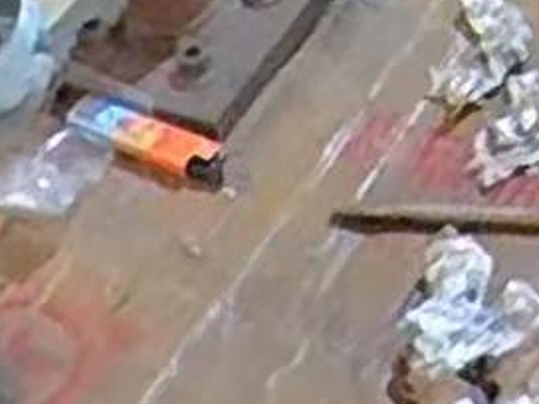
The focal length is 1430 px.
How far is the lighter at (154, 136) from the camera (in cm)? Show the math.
Edges: (66, 113), (223, 171)
True size ≈ 7.7 cm
Apparent size = √((223 − 66)² + (171 − 113)²) = 167 px
Depth = focal length × true size ÷ apparent size = 1430 × 7.7 ÷ 167 = 65.9 cm
